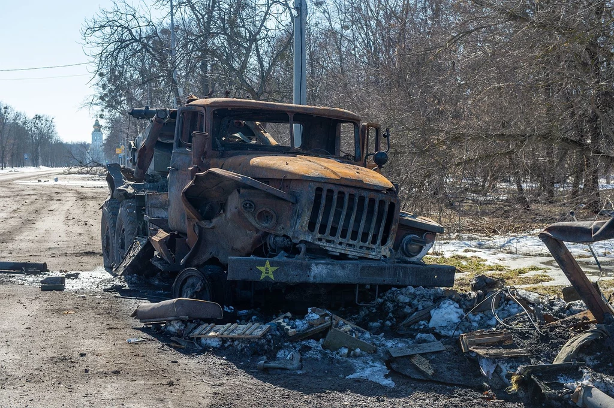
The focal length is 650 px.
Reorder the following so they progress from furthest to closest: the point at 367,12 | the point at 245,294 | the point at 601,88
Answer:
1. the point at 367,12
2. the point at 601,88
3. the point at 245,294

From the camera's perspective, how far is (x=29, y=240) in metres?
13.3

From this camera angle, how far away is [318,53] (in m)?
24.0

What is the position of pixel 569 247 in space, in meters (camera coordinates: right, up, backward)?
(4.65, -0.76, -11.47)

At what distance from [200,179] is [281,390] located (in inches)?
103

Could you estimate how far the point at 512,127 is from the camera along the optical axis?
40.5 ft

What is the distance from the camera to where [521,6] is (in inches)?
449

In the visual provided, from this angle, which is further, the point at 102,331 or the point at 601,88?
the point at 601,88

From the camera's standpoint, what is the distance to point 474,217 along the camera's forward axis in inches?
530

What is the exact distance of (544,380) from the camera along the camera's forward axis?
4363 millimetres

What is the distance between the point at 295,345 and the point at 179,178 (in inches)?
111

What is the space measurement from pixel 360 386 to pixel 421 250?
90.1 inches

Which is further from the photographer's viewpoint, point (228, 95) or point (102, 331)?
point (228, 95)

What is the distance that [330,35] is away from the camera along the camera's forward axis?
84.2ft

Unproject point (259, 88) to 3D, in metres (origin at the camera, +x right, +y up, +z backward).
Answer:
(-1.43, 3.49, -19.61)

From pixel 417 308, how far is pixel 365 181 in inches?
60.5

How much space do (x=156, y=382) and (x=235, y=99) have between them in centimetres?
366

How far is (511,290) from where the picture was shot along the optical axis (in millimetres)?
6254

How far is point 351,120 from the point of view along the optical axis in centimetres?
789

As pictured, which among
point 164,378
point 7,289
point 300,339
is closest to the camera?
point 164,378

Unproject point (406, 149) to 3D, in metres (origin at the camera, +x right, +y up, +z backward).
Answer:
(2.08, 1.14, -13.58)

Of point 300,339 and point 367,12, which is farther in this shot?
point 367,12

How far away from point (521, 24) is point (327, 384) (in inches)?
360
